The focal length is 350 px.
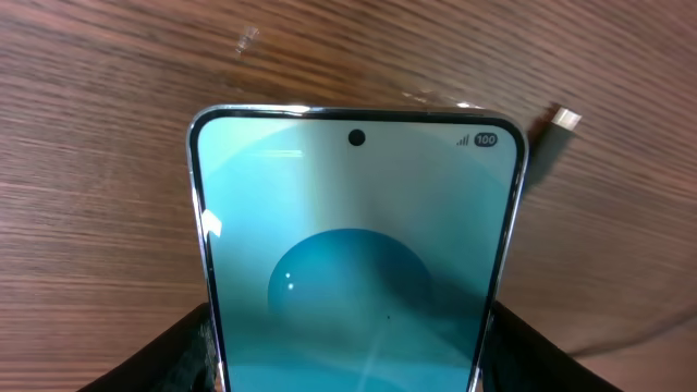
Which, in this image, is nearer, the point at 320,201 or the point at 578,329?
the point at 320,201

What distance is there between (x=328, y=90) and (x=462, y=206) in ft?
0.174

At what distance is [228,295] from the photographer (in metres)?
0.093

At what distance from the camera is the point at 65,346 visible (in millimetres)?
131

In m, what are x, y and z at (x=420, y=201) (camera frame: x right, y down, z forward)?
(0.018, 0.001, 0.088)

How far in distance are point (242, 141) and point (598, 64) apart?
0.131 meters

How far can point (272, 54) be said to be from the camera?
0.099m

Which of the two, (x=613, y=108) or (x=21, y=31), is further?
(x=613, y=108)

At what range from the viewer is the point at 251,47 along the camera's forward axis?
0.318 ft

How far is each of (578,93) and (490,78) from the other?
0.041 meters

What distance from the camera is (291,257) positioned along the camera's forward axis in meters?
0.092

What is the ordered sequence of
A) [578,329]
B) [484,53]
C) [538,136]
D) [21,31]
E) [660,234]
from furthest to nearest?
[578,329] → [660,234] → [538,136] → [484,53] → [21,31]

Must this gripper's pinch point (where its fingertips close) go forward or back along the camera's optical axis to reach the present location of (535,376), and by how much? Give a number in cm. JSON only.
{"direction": "back", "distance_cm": 2.5}

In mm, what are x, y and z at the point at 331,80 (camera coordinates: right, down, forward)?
(-5, -35, 107)

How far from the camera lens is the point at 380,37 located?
10.4 cm

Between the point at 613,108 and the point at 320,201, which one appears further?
the point at 613,108

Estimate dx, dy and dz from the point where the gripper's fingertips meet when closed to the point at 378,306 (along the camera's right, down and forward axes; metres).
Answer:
(0.009, -0.004, 0.002)

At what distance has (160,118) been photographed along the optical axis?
10.0cm

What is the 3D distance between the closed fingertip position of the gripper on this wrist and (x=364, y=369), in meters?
0.020

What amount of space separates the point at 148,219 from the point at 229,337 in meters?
0.048

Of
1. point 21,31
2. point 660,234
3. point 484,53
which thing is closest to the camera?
point 21,31

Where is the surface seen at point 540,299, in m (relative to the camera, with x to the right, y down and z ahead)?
(0.107, 0.057, 0.195)

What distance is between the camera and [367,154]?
84mm

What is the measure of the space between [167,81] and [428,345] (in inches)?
4.08

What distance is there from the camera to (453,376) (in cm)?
10.3

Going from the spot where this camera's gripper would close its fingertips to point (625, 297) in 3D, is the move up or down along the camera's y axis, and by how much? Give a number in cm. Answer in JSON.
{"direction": "down", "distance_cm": 2.9}

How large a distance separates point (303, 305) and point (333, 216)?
0.027 m
